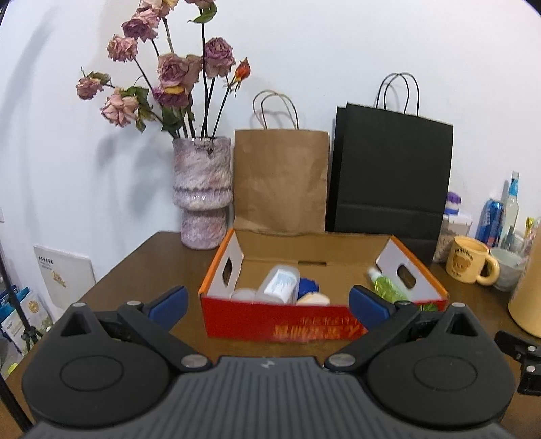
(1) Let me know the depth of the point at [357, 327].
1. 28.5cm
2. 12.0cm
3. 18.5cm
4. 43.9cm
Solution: 1
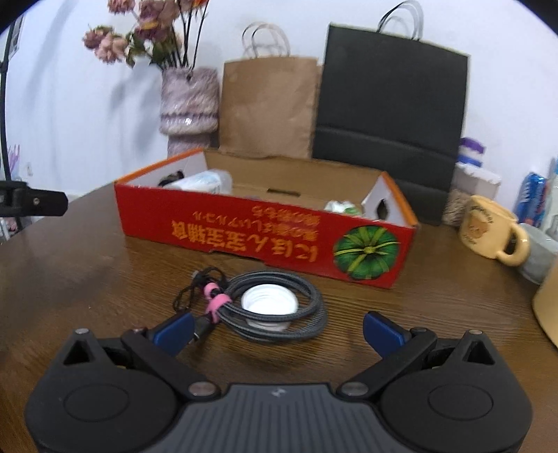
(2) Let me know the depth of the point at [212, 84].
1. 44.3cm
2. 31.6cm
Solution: 1
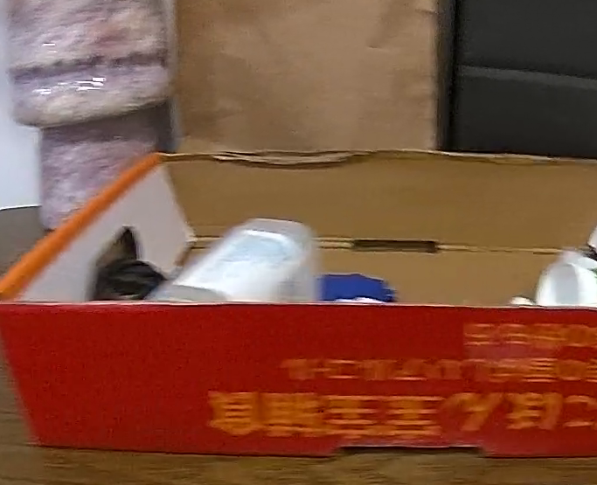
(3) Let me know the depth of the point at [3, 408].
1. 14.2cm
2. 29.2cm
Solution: 2
